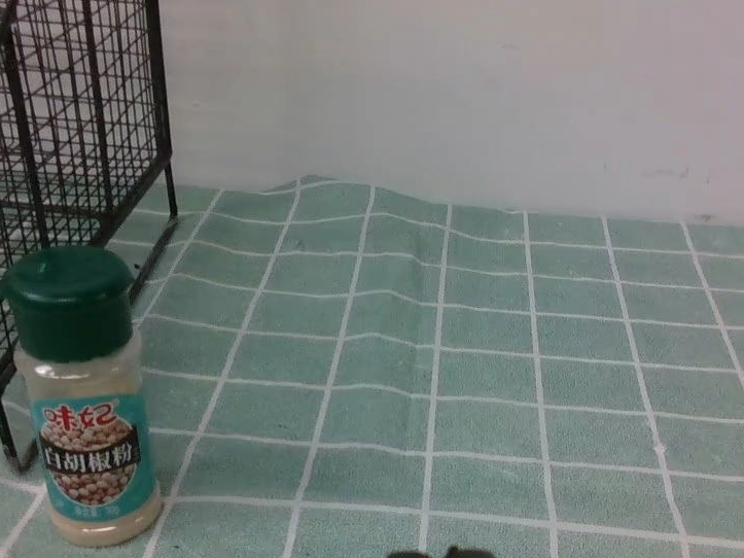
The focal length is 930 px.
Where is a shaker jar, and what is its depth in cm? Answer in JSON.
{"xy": [83, 397], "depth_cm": 30.1}
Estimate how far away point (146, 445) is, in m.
0.334
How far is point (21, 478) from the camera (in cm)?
36.6
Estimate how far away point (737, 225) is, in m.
0.593
